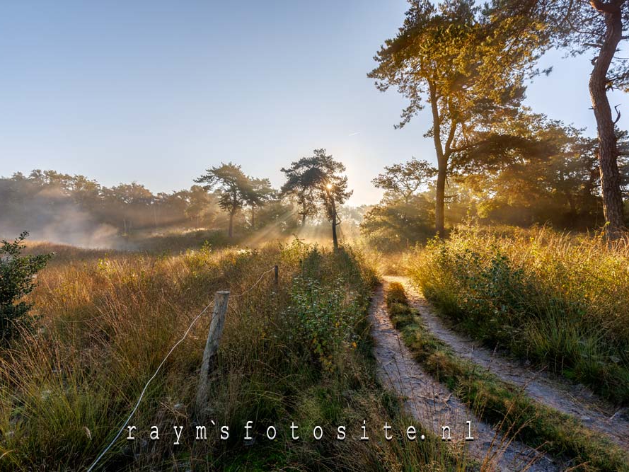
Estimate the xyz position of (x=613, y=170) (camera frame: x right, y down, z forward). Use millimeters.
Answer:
(8497, -1873, 7287)

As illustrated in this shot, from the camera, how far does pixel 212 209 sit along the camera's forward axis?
53.6m

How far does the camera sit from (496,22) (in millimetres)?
8034

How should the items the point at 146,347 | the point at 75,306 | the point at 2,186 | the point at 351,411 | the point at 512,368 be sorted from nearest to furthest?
the point at 351,411
the point at 146,347
the point at 512,368
the point at 75,306
the point at 2,186

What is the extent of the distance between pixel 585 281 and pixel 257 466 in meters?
5.53

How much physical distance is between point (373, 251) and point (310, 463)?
1580 cm

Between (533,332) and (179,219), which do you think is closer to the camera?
(533,332)

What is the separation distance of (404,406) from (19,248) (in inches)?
248

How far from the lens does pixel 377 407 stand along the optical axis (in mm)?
2329

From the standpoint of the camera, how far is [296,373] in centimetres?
305

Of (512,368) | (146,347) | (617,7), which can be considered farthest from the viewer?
(617,7)

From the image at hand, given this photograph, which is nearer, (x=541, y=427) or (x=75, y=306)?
(x=541, y=427)

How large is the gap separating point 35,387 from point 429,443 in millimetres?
3655

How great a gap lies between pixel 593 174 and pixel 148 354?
30435 millimetres

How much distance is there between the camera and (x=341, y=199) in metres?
24.8

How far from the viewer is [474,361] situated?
3.78 m

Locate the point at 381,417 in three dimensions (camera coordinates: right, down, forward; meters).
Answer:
(0.60, 1.69, 2.23)

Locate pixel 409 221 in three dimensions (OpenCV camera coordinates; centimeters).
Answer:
(892, -132, 2315)

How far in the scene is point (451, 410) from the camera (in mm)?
2706

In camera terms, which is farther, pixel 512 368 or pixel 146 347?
pixel 512 368

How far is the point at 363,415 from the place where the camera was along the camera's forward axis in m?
2.24

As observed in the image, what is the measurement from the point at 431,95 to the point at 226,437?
711 inches

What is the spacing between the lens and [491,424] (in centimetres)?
255
